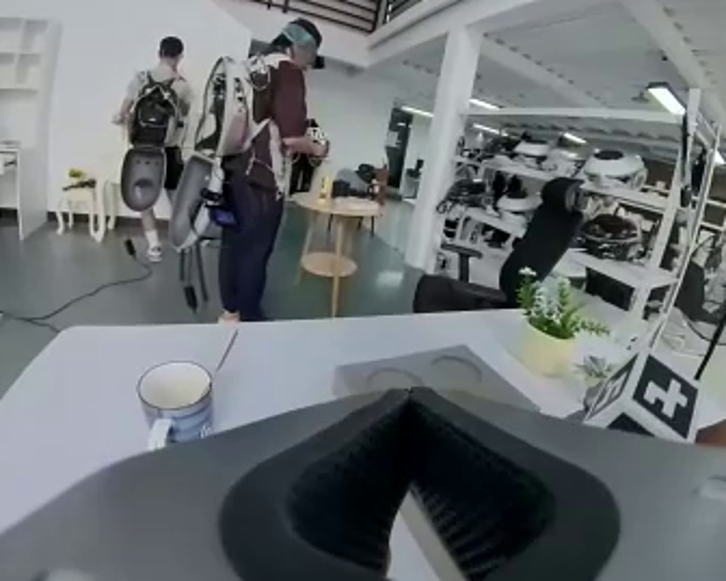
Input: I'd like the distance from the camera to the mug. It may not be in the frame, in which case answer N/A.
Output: 0.32 meters
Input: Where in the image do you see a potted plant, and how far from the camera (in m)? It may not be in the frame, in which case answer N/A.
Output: (547,320), 0.59 meters
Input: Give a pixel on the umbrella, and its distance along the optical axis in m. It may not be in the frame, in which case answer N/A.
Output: N/A
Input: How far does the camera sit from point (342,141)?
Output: 5.43 meters
